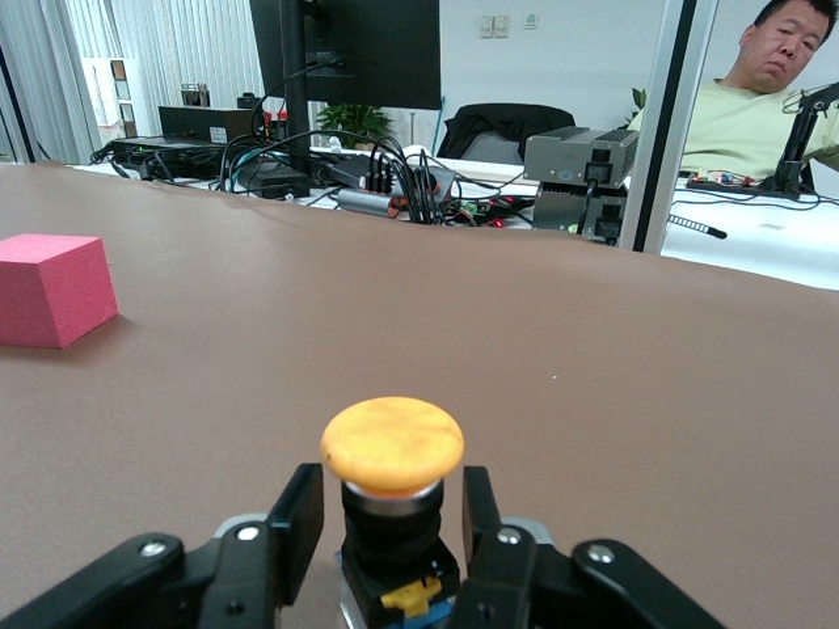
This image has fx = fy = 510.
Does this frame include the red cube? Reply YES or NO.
YES.
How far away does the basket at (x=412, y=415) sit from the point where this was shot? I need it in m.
Basket not found.
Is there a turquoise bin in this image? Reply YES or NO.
NO.
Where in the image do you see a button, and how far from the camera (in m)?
(x=391, y=446), 0.129m
